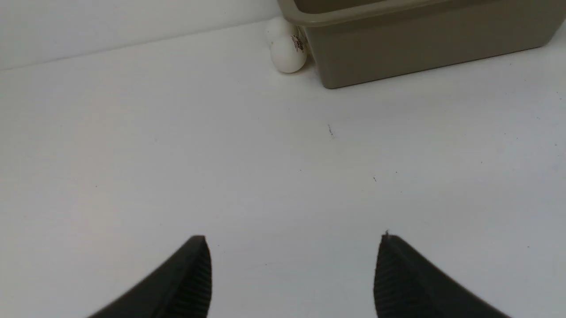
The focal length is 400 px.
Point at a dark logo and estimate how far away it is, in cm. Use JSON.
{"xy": [299, 43], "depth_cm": 44.1}
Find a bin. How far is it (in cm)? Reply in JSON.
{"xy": [419, 48], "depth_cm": 39.0}
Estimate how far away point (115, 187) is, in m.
0.362
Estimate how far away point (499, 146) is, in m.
0.333
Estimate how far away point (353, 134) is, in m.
0.370
